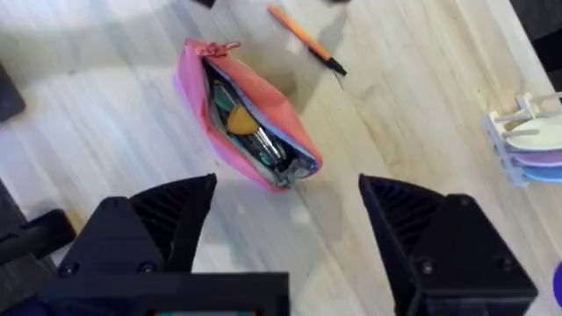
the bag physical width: 10.3 centimeters
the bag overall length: 20.9 centimeters
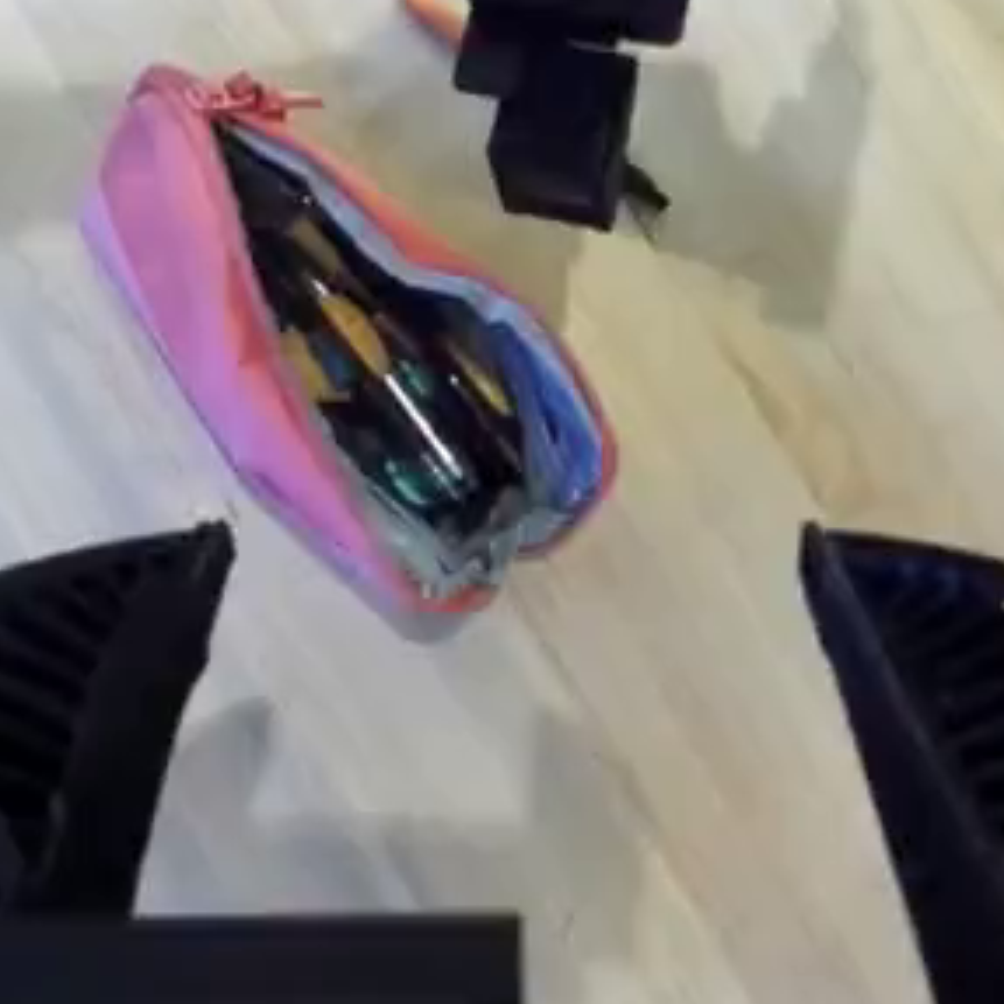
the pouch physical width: 10.4 centimeters
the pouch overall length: 21.8 centimeters
